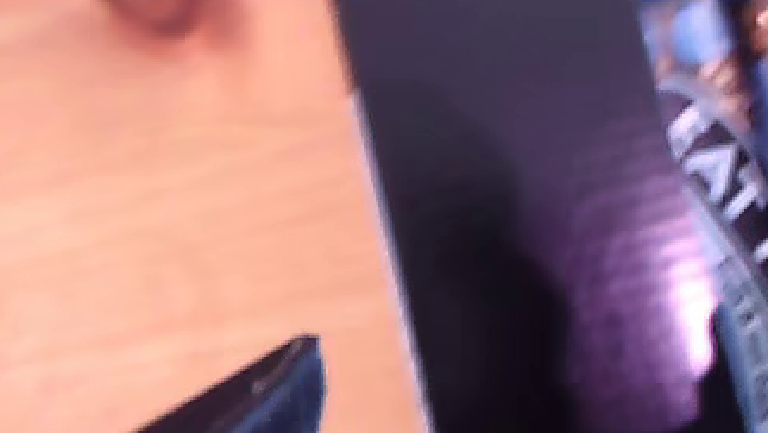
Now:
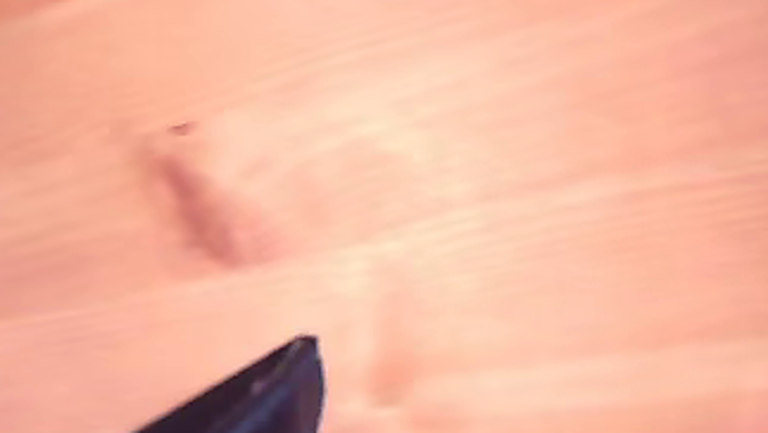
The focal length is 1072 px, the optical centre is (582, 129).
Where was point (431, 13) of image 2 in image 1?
[1, 156]
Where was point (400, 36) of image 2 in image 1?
out of view
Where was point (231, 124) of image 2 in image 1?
out of view
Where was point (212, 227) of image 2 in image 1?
out of view
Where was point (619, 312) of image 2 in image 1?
out of view
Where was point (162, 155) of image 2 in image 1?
out of view
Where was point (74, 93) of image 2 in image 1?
out of view
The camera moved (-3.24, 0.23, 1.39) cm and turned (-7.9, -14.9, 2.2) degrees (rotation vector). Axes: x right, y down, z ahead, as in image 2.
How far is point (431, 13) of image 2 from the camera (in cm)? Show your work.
Same point in image 1: (1, 156)
Lens distortion: small
With the camera's turn undone = (1, 156) rotated by (7.9, 14.9, -2.2) degrees = (321, 27)
Disparity in x = 321 − 431 = -110 px
Pixels from centre = 321 − 582 = -261 px
Depth = (focal length × move right − pixels from centre × move ahead) ÷ disparity = (1072 × (-3.24) − (-261) × 1.39) ÷ (-110) = (-3473.28 − (-362.79)) ÷ (-110) = -3110.49 ÷ (-110) = 28.3 cm
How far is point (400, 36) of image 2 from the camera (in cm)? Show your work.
Same point in image 1: out of view, so can't triangulate
Depth ≈ 29.4 cm
